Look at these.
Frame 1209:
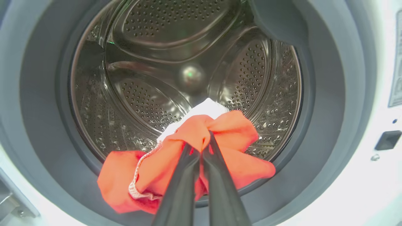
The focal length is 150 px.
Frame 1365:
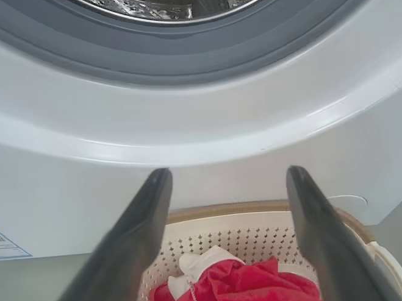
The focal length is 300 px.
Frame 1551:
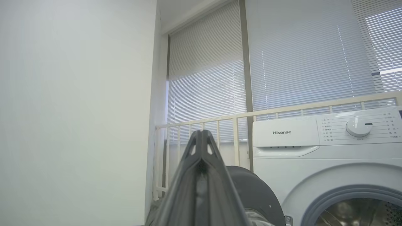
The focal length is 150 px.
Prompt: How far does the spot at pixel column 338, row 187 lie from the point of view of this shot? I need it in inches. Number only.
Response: 16.7

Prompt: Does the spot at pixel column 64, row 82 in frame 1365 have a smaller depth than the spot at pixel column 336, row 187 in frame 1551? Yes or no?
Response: yes

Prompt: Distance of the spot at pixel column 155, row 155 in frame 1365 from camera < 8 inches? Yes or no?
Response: no

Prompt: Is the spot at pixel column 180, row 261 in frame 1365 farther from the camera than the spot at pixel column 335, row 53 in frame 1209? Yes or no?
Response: yes

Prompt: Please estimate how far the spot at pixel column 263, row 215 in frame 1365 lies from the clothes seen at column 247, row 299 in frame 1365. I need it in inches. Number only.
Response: 3.9

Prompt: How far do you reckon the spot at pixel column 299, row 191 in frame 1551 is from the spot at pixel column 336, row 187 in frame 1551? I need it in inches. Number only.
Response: 3.9

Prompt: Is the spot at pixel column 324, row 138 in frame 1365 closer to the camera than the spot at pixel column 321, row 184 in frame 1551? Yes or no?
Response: yes

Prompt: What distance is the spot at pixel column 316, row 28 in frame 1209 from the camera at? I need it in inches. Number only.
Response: 4.1

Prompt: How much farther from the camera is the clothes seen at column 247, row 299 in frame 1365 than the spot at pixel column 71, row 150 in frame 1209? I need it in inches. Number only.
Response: 4.2

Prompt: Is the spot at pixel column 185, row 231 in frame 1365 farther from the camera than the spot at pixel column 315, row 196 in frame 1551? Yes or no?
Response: no

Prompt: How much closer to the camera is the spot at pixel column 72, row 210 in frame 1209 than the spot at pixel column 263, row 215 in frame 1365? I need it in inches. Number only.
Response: 7.4

